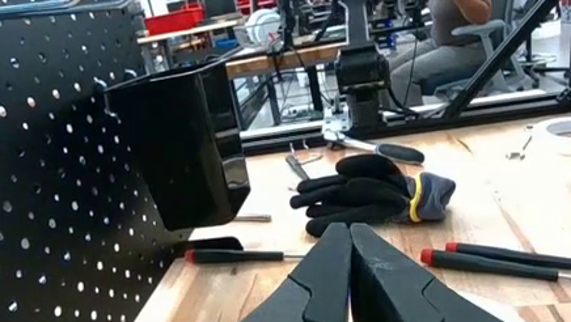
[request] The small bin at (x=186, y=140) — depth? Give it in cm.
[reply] 35.4 cm
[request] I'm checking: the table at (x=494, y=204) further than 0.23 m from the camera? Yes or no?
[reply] yes
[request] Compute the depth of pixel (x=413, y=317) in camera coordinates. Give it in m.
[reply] 0.060 m
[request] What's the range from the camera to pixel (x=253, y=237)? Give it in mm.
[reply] 496 mm
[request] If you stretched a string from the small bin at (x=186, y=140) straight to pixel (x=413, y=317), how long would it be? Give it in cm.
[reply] 31.3 cm
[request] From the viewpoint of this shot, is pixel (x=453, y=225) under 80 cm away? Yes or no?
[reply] yes
